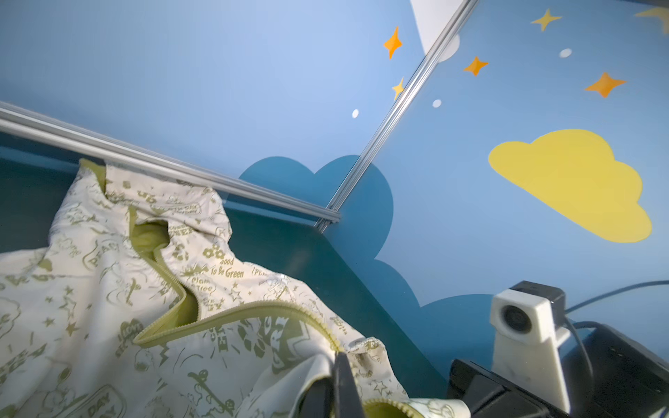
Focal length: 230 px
- d(the spot at (120,87), the zipper located at (253,307)): 47.5 centimetres
- camera distance difference the spot at (62,60) vs the zipper located at (253,307): 19.8 centimetres
- more distant of the spot at (120,87) / the spot at (388,327): the spot at (388,327)
- the spot at (516,101) z distance from camera: 66.1 centimetres
- farther from viewpoint the spot at (552,338) vs the spot at (260,124): the spot at (260,124)
- depth at the spot at (533,232): 61.8 centimetres
